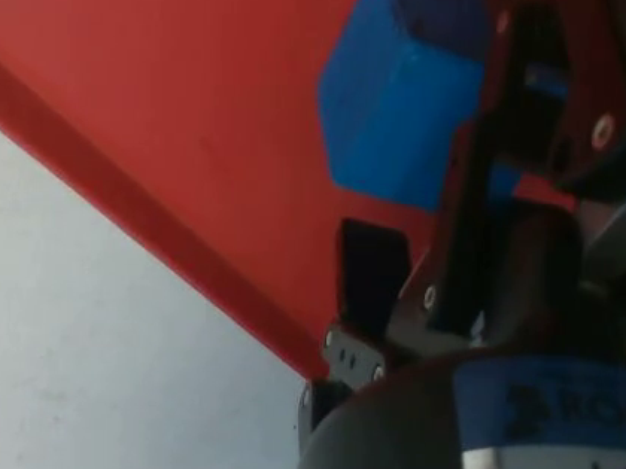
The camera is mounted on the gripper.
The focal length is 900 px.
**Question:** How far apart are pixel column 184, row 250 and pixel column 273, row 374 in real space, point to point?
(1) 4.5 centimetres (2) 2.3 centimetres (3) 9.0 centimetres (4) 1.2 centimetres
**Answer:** 3

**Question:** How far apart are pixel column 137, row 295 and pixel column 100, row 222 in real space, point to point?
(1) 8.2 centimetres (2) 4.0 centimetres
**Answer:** 2

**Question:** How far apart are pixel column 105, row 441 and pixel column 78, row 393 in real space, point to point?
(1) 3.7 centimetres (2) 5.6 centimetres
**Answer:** 1

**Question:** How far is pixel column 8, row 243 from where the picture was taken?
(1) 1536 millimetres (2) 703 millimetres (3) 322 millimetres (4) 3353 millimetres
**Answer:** 3

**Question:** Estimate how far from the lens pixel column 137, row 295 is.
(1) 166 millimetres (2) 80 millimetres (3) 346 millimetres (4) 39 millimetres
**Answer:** 3

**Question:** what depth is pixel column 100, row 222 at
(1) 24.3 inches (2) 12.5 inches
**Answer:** 2

